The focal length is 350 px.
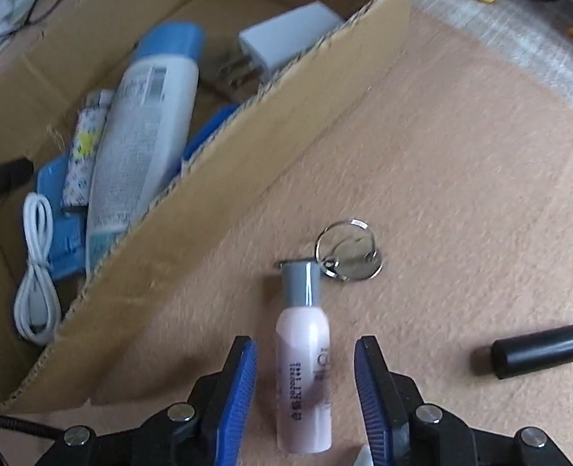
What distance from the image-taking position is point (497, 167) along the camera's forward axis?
0.147 metres

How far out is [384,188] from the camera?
0.501ft

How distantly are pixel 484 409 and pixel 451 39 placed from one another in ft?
0.663

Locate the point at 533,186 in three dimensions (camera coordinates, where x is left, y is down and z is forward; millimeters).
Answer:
(-120, -25, 141)

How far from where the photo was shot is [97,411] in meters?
0.142

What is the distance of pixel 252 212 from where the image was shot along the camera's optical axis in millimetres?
158

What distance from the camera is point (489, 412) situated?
116 mm

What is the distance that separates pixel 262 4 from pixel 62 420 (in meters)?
0.276

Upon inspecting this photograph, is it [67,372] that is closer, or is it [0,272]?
[67,372]

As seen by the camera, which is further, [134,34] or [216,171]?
[134,34]

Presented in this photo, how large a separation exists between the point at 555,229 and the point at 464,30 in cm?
13.8

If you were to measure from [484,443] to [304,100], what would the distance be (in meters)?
0.117

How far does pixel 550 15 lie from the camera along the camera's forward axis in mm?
180

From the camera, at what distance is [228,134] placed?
0.314ft

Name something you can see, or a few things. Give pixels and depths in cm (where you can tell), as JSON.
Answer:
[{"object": "key ring", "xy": [348, 251]}, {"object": "black cylinder", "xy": [544, 349], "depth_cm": 10.7}, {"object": "pink bottle", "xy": [304, 372], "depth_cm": 11.7}]

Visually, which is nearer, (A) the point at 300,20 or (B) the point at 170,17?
(A) the point at 300,20

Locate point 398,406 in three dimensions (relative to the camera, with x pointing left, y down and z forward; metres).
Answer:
(-0.027, 0.042, 0.076)

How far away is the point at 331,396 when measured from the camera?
13.0 cm
